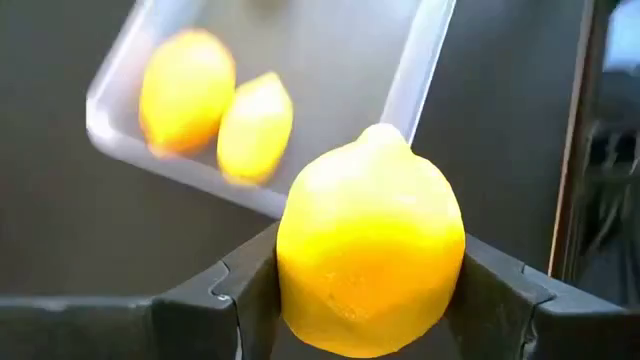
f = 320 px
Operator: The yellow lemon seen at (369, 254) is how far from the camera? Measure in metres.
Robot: Around 0.076 m.
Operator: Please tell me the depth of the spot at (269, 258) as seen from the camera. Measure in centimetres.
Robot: The camera is 8.0 cm from the spot at (269, 258).
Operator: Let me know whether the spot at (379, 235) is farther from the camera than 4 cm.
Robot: Yes
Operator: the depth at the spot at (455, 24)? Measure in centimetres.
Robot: Its depth is about 31.1 cm.
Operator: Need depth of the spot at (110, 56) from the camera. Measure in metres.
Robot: That's 0.231 m.
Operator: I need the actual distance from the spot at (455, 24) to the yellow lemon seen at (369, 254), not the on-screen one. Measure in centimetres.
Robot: About 31.3 cm, straight-line.
